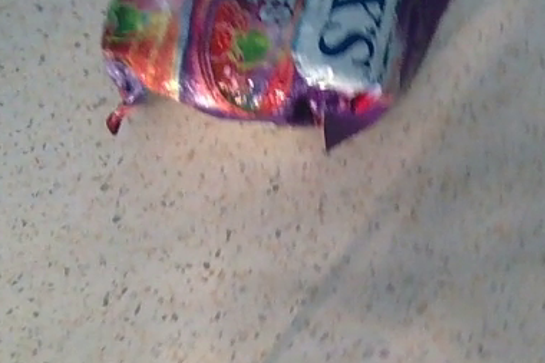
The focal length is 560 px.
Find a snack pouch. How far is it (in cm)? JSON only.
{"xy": [284, 15], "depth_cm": 19.9}
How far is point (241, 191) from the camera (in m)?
0.239
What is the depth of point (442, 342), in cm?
20.7
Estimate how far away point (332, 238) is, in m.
0.225
